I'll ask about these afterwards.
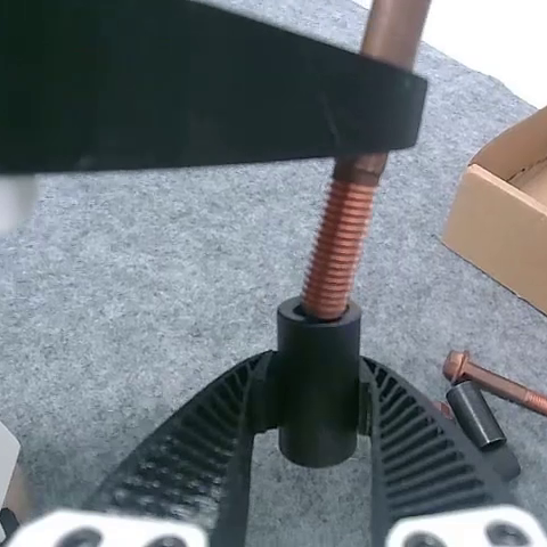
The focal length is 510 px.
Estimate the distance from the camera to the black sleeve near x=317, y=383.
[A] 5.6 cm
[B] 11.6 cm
B
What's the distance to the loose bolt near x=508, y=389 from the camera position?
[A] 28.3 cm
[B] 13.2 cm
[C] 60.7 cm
A
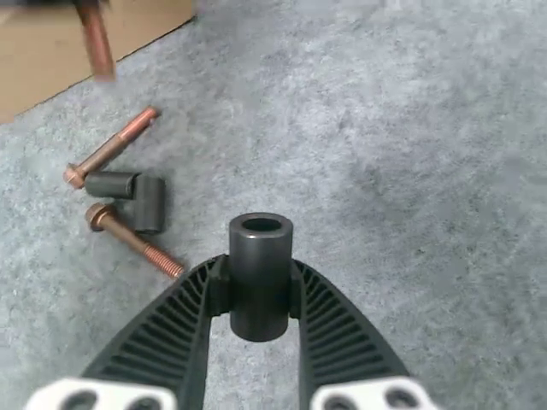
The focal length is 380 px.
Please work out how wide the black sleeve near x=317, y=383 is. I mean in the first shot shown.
2.2 cm
